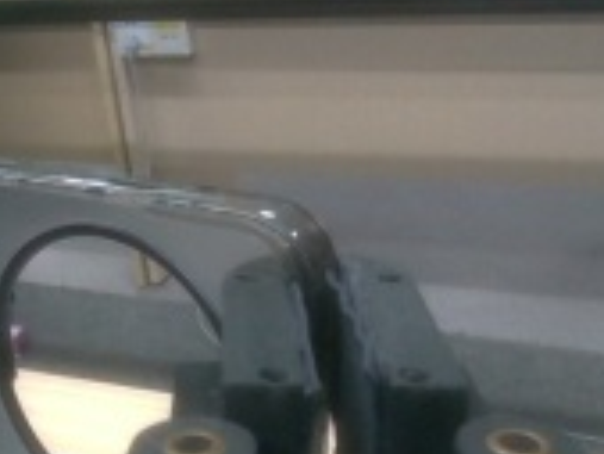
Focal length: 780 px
* **depth to the surface at (555, 352):** 1.66m
* **farther object (the surface at (384, 19) | the surface at (123, 277)):** The surface at (123, 277)
* **direct distance the surface at (555, 352)–the surface at (244, 5):** 0.99m
* **the surface at (284, 412) camera range:** 0.08m
* **closer to camera (the surface at (352, 66) vs the surface at (244, 5)):** The surface at (244, 5)
* **depth at the surface at (591, 134):** 1.53m
* **direct distance the surface at (352, 66)–the surface at (591, 134):** 0.48m
